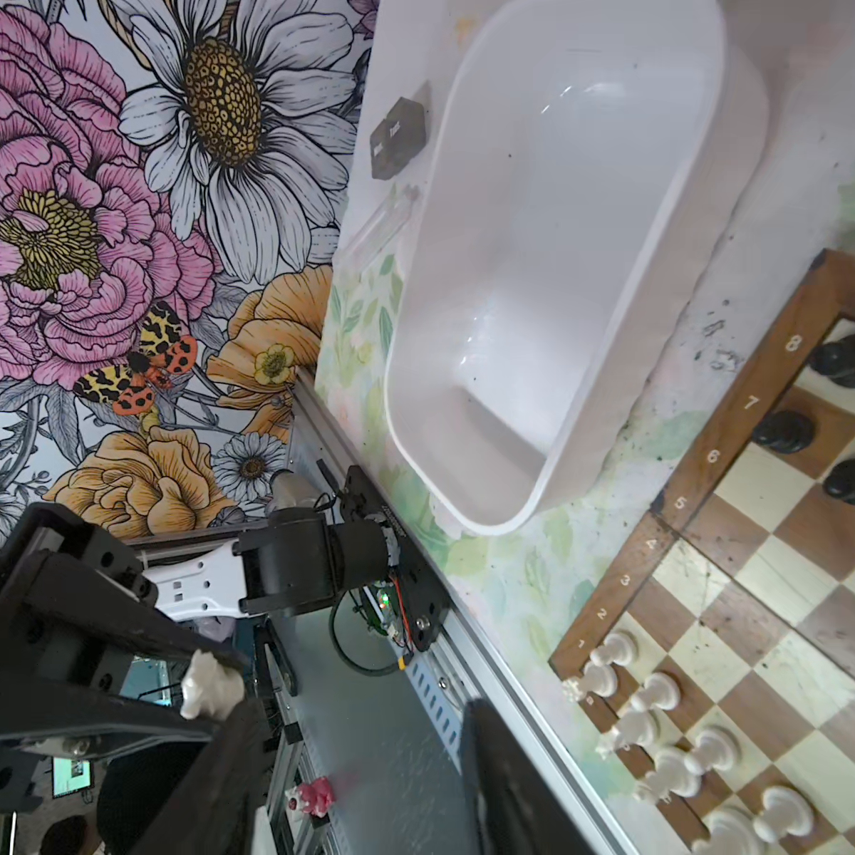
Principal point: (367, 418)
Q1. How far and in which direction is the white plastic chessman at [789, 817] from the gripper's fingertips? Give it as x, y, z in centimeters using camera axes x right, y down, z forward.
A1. (17.4, 8.7, 9.7)

